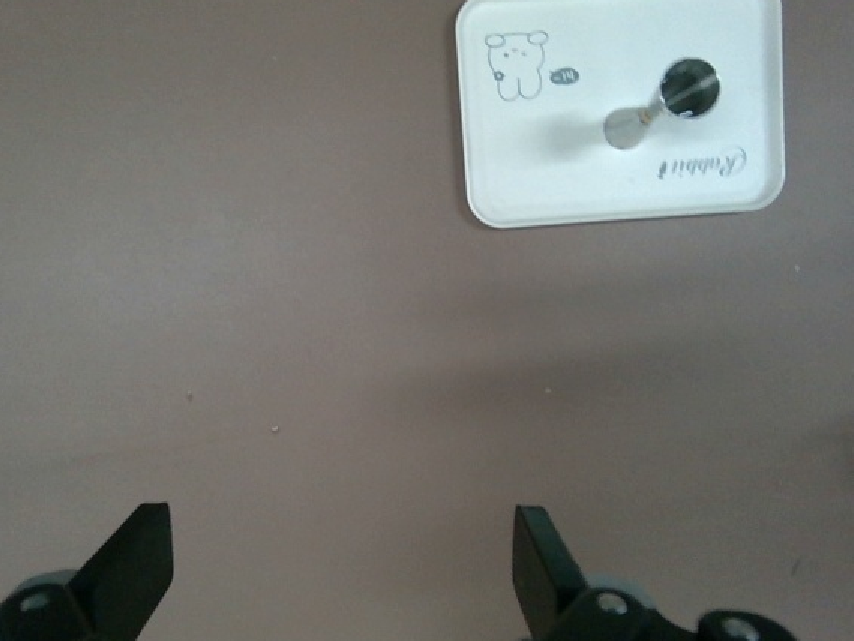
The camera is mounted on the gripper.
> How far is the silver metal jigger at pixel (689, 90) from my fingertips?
roughly 44.5 cm
